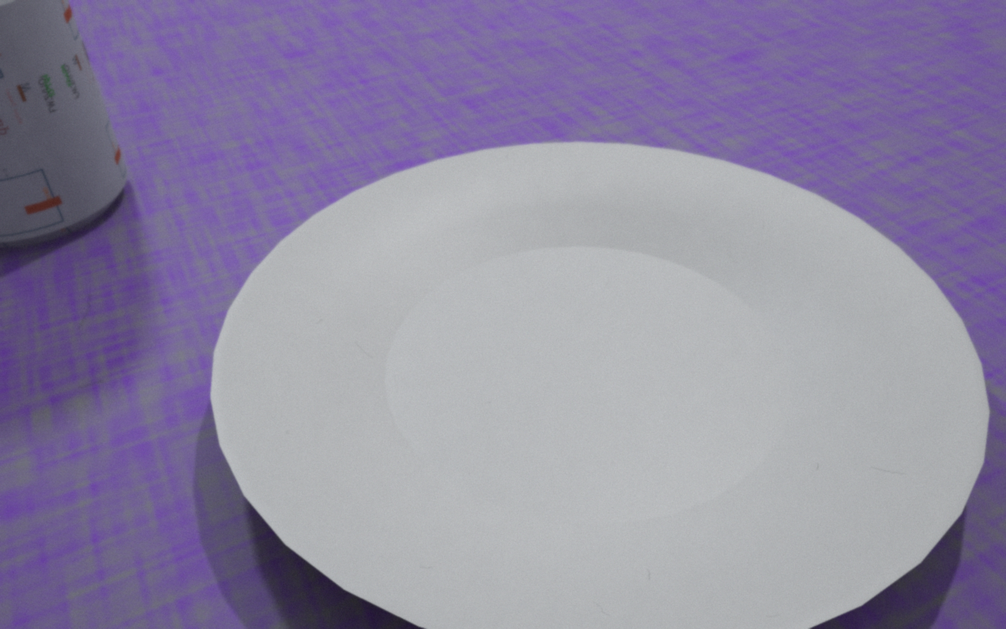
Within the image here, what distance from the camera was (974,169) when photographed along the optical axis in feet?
1.049

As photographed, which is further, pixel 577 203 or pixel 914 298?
pixel 577 203

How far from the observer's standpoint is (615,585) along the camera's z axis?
0.558 ft

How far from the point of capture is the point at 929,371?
0.211 m

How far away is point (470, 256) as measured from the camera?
0.274 metres

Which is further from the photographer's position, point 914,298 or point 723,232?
point 723,232

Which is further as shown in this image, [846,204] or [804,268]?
[846,204]

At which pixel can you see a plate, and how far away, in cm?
[599, 395], 22.5 cm

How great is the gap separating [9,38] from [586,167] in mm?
186

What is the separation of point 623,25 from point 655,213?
200mm

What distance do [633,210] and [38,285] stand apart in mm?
198

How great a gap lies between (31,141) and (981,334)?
0.985 feet

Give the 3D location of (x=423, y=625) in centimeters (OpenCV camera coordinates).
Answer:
(-1.5, 5.8, 15.6)

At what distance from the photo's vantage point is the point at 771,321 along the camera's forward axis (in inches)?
9.68

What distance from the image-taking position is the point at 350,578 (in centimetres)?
16.5

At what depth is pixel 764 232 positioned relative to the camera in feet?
0.876

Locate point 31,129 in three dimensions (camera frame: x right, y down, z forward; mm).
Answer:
(-152, -59, 270)

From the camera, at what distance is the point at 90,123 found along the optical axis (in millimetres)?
290
